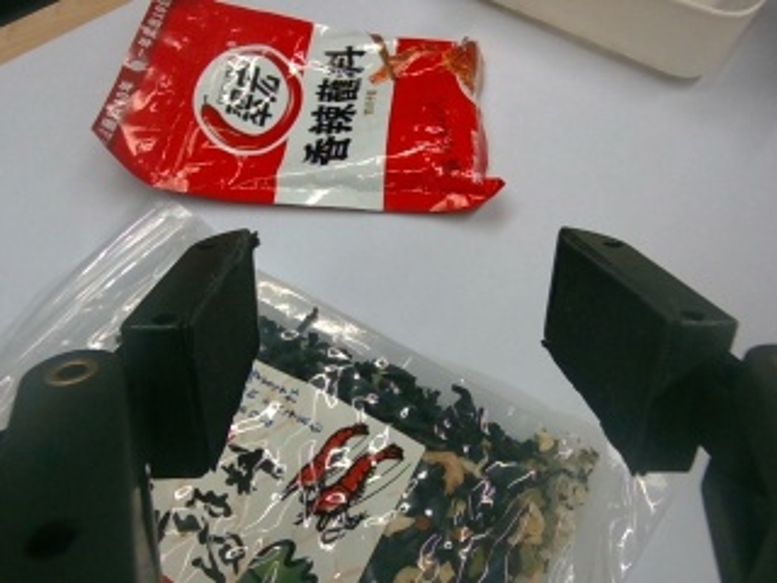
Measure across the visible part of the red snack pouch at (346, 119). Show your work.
Actual size ≈ 21.0 cm
Edge pixels: (114, 84), (486, 141)
Size in pixels = √((486 − 114)² + (141 − 84)²) = 376 px
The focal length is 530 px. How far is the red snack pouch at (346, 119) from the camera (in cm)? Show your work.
Depth = focal length × actual size ÷ size in pixels = 530 × 21.0 ÷ 376 = 29.6 cm
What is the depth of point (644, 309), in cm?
8.1
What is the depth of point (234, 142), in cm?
30.0
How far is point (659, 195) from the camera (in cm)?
29.7
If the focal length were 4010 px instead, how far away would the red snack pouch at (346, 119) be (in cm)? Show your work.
Depth = focal length × actual size ÷ size in pixels = 4010 × 21.0 ÷ 376 = 224.0 cm
